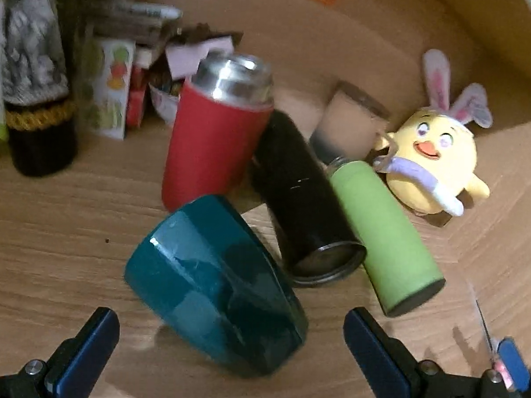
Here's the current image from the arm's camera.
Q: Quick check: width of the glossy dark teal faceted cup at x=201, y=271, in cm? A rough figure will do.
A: 6
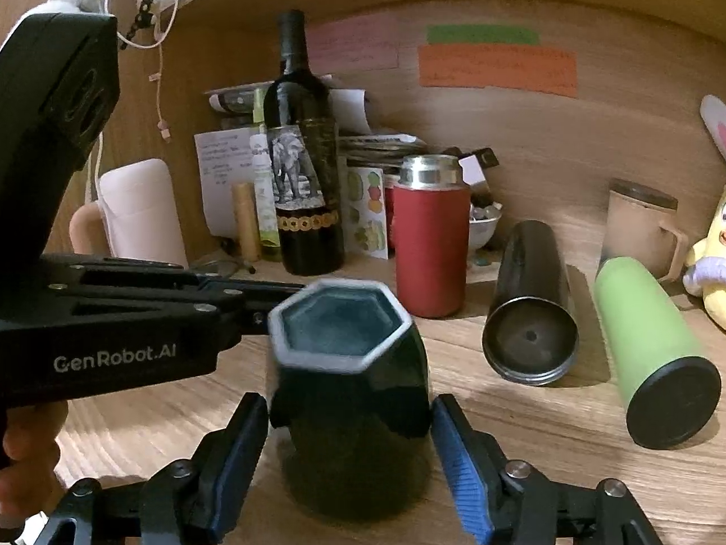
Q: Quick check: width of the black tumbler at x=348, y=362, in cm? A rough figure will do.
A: 5
